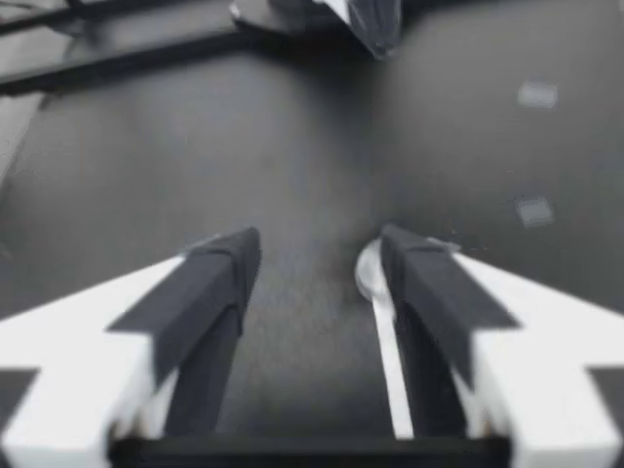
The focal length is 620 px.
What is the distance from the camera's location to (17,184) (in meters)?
0.559

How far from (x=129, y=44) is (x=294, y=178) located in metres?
0.367

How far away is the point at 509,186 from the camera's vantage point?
422 mm

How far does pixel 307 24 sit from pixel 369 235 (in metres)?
0.286

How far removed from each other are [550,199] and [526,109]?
10.3 centimetres

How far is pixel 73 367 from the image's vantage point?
0.207 ft

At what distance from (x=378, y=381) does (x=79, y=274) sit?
0.239 metres

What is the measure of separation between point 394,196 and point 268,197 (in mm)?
95

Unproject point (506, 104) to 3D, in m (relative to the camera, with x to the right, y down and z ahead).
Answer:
(0.155, -0.109, 0.487)

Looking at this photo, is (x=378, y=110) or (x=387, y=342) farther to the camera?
(x=378, y=110)

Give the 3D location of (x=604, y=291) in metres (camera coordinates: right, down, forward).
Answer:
(0.166, 0.027, 0.348)

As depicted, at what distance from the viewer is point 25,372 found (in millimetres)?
62

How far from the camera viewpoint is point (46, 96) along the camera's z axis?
2.227 feet

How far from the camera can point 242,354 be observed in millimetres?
366

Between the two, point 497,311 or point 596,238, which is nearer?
point 497,311

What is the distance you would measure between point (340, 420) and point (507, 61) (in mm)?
358

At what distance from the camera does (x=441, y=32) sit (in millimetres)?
591

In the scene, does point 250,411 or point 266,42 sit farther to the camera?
point 266,42

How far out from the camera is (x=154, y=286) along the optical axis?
0.086 meters

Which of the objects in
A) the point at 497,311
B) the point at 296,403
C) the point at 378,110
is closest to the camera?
the point at 497,311

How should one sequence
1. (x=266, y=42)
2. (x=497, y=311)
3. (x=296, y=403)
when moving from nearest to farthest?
(x=497, y=311) < (x=296, y=403) < (x=266, y=42)

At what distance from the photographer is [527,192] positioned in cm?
41.4

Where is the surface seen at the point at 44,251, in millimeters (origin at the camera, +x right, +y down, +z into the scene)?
(-204, 6, 478)
